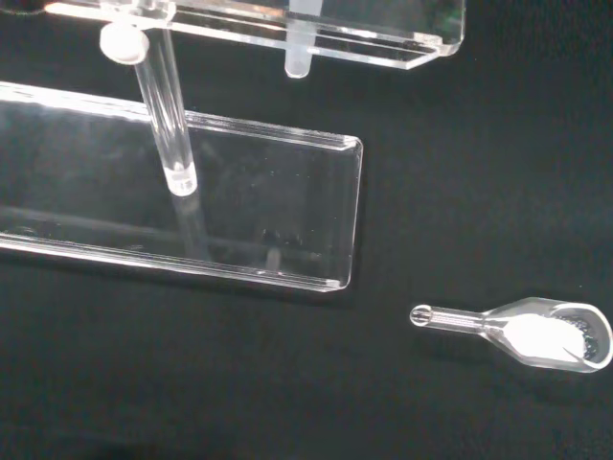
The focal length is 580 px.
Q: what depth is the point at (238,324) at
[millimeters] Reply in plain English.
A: Measured from the camera, the point at (238,324) is 307 millimeters away.
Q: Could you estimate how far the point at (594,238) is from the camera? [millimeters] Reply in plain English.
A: In this image, the depth of the point at (594,238) is roughly 348 millimeters.
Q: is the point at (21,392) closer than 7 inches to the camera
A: no
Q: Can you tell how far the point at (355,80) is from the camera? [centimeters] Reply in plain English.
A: From the lens, the point at (355,80) is about 37.4 centimeters away.
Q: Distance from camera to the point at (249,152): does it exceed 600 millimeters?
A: no
